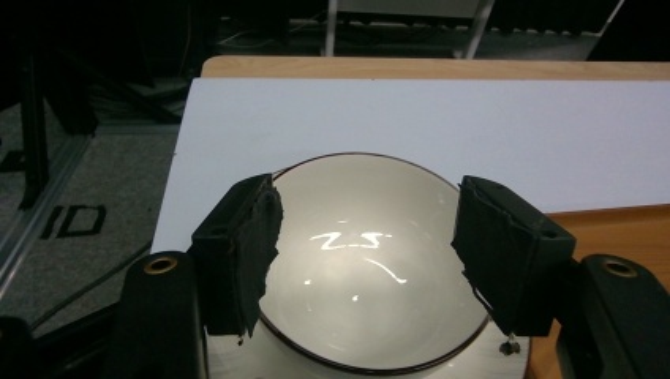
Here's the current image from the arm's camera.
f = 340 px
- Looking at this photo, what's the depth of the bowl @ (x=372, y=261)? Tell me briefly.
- I'd estimate 22.3 centimetres.
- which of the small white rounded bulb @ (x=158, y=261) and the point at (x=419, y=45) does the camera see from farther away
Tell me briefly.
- I can't tell, because I don't see any small white rounded bulb.
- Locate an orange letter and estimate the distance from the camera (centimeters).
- I can't see the orange letter here.
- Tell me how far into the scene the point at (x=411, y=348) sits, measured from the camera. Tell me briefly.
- Approximately 17.7 centimetres.
